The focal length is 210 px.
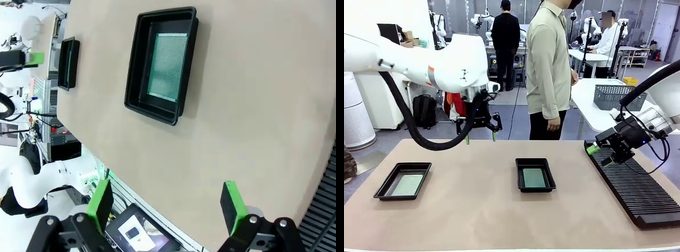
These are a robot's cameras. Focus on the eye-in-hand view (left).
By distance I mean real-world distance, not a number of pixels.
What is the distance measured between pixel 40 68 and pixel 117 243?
1705 mm

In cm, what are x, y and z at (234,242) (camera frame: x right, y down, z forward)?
(2.9, 5.0, 7.6)

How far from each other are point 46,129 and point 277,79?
6.245 feet

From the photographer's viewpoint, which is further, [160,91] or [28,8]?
[28,8]

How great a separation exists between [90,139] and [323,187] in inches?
23.52

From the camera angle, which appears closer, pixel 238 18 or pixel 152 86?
pixel 238 18

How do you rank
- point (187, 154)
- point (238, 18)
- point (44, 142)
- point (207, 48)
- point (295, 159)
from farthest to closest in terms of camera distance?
point (44, 142), point (187, 154), point (207, 48), point (238, 18), point (295, 159)

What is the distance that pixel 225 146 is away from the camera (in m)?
0.29

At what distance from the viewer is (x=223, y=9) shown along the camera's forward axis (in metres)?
0.27

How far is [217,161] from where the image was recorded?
0.30m

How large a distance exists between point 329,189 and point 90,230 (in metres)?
0.24

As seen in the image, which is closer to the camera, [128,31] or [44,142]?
[128,31]

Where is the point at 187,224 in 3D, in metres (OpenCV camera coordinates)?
(0.036, 0.184, 0.353)

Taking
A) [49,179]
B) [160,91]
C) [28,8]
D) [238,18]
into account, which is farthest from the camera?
[28,8]

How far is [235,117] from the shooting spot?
0.28 m

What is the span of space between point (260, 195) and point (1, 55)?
47.6 cm

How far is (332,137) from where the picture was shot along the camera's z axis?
0.18m

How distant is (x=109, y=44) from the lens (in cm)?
48.6

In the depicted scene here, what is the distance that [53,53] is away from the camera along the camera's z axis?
166.3 cm

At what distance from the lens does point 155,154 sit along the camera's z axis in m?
0.40

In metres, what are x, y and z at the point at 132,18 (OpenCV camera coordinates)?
(-0.078, -0.242, 0.414)

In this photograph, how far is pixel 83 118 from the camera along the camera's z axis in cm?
62.3

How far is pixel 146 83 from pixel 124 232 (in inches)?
19.88
